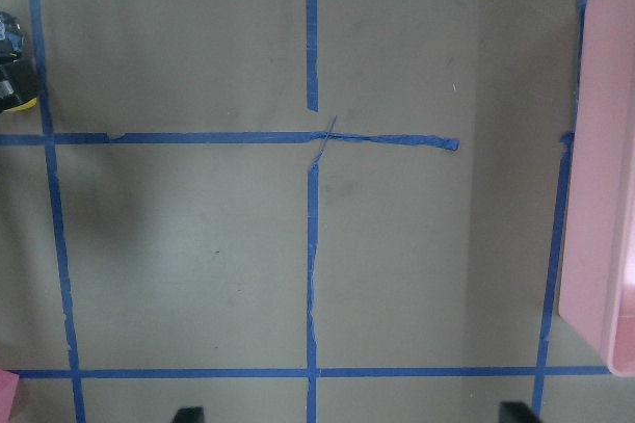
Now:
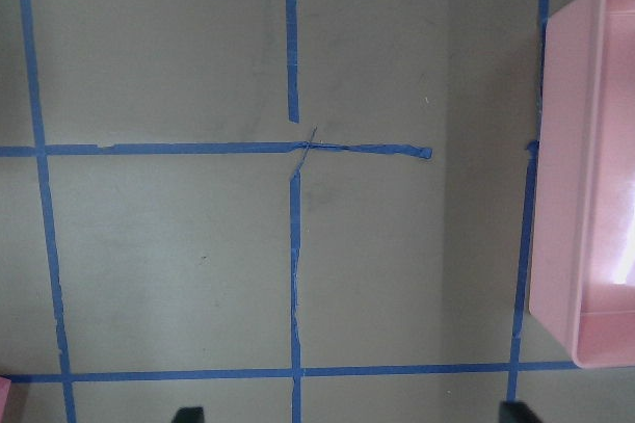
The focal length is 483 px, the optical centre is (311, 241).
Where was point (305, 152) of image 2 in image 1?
[323, 142]
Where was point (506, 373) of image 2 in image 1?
[532, 377]
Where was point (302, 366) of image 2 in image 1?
[318, 366]
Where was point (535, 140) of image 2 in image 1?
[570, 132]
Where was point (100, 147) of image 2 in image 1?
[110, 136]
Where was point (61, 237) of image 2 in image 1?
[70, 229]
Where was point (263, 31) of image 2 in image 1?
[281, 14]
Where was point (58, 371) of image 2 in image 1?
[67, 367]
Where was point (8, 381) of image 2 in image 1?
[16, 377]
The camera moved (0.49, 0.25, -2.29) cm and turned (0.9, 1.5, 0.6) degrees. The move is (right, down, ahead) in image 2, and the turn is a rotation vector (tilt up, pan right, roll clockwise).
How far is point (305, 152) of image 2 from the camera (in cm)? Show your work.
Same point in image 1: (323, 142)
Lens distortion: small
Without the rotation = (323, 142) rotated by (-0.9, -1.5, -0.6) degrees = (309, 150)
Parallax in x = 309 − 305 = 4 px, too small to triangulate
Depth by eye ≈ 46.8 cm
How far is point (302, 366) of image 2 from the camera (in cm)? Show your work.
Same point in image 1: (318, 366)
Lens distortion: small
Without the rotation = (318, 366) rotated by (-0.9, -1.5, -0.6) degrees = (307, 374)
Parallax in y = 374 − 366 = 8 px, too small to triangulate
Depth by eye ≈ 51.3 cm
